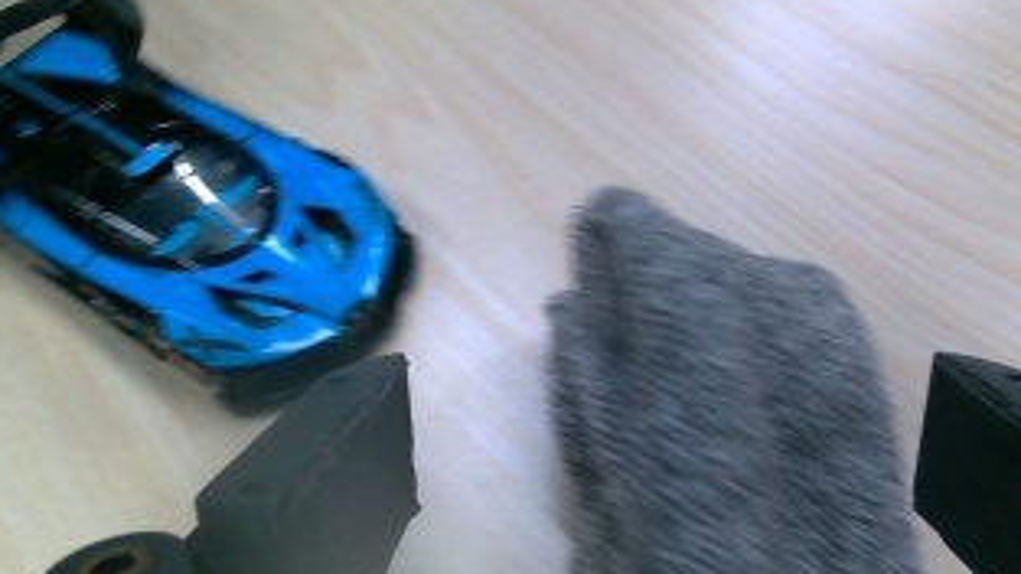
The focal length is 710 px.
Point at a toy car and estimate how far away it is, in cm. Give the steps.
Position in the image: (213, 229)
Opposite edges: (73, 288), (215, 105)
Span in the image = sqrt((215 - 73)^2 + (288 - 105)^2) = 232 px
Real span: about 6.2 cm
Depth = focal length * real span / span in the image = 710 * 6.2 / 232 = 19.0 cm
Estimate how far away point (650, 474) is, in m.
0.111
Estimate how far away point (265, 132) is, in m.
0.195
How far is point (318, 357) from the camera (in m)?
0.172
